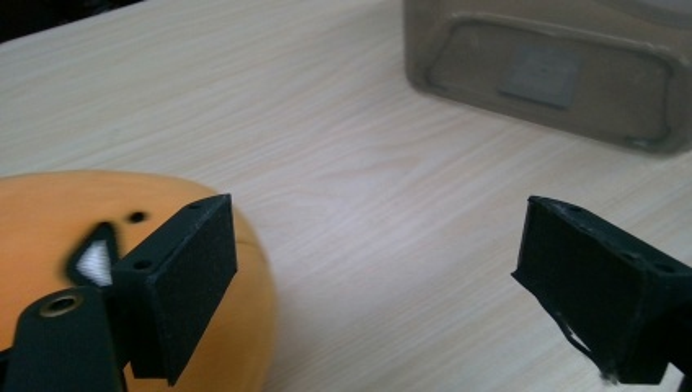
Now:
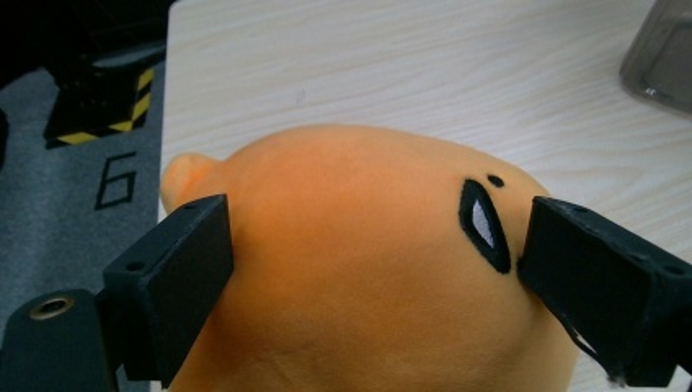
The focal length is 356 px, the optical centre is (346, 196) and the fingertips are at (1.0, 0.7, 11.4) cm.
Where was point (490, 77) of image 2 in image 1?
[298, 90]
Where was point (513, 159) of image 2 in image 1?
[307, 166]
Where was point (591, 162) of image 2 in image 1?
[376, 158]
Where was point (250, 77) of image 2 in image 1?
[63, 122]
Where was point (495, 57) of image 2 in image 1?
[304, 71]
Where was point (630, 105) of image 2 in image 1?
[415, 99]
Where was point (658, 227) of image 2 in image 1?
[424, 209]
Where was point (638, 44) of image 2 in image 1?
[411, 43]
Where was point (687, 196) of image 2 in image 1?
[452, 175]
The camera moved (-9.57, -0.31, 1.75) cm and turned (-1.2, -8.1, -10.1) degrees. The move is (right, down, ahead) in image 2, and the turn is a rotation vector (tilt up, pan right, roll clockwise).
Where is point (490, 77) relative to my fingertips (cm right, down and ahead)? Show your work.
Same point in image 1: (298, 90)
Lens distortion: small
Corrected for the turn = (298, 90) rotated by (1.2, 8.1, 10.1) degrees = (368, 80)
Disparity in x = 368 - 490 = -122 px
Pixels from centre = 368 - 346 = 22 px
Depth = (focal length * move right - pixels from centre * move ahead) / disparity = (356 * (-9.57) - 22 * 1.75) / (-122) = (-3406.92 - 38.5) / (-122) = -3445.42 / (-122) = 28.2 cm
Right of the camera ≈ 11.6 cm
Down from the camera ≈ -9.5 cm
Offset = (right, down, depth) - fingertips = (11.6, -9.5, 28.2) - (1.0, 0.7, 11.4) = (10.6, -10.2, 16.8) cm
Between the fingers? no
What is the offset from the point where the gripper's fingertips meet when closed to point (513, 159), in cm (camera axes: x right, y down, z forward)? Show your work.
Same point in image 1: (307, 166)
Lens distortion: small
Corrected for the turn = (307, 166) rotated by (1.2, 8.1, 10.1) degrees = (364, 157)
Disparity in x = 364 - 513 = -149 px
Pixels from centre = 364 - 346 = 18 px
Depth = (focal length * move right - pixels from centre * move ahead) / disparity = (356 * (-9.57) - 18 * 1.75) / (-149) = (-3406.92 - 31.5) / (-149) = -3438.42 / (-149) = 23.1 cm
Right of the camera = (x - centre x) * depth / focal length = (513 - 346) * 23.1 / 356 = 10.8 cm
Down from the camera = (y - centre y) * depth / focal length = (159 - 196) * 23.1 / 356 = -2.4 cm
Offset = (right, down, depth) - fingertips = (10.8, -2.4, 23.1) - (1.0, 0.7, 11.4) = (9.8, -3.1, 11.7) cm
Between the fingers? no
